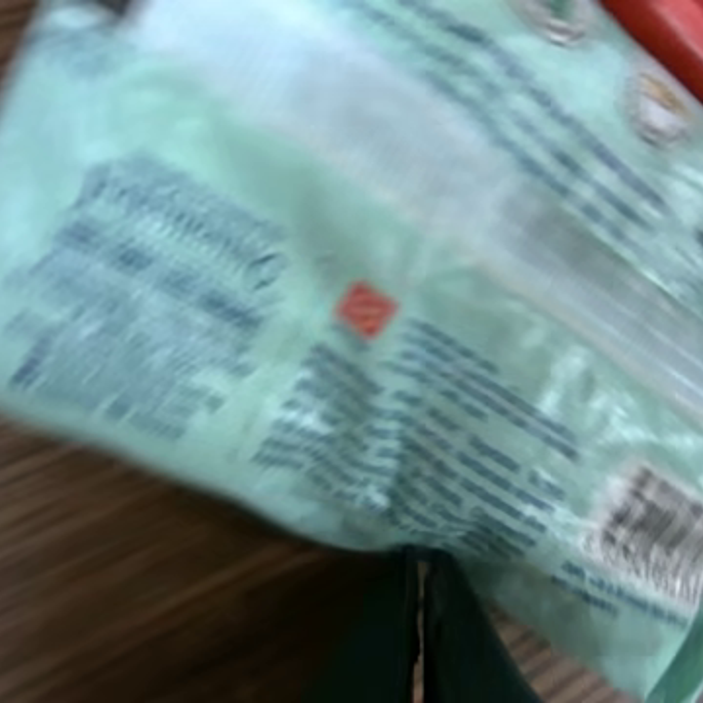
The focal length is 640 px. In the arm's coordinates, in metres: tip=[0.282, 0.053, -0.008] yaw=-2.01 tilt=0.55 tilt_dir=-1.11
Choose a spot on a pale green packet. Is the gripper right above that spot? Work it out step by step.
Pale green packet: at (372, 260)
Where the gripper would land: (408, 573)
Error right in the image ≈ -0.011 m
Error up in the image ≈ 0.047 m
Image right, in the arm's axes = (cos(yaw), sin(yaw)) = (cos(-2.01), sin(-2.01)) = (-0.425, -0.905)
Image up, in the arm's axes = (-sin(yaw), cos(yaw)) = (0.905, -0.425)
Move = error right × image right + error up × image up = -0.011 × (-0.425, -0.905) + 0.047 × (0.905, -0.425) = (0.047, -0.010) m
New position = tip + move = (0.282, 0.053) + (0.047, -0.010) = (0.329, 0.043) m
Length of the move = √(0.047² + (-0.010)²) = 0.048 m
Lined up (within 0.02 m)? 0.048 ≥ 0.02, so no
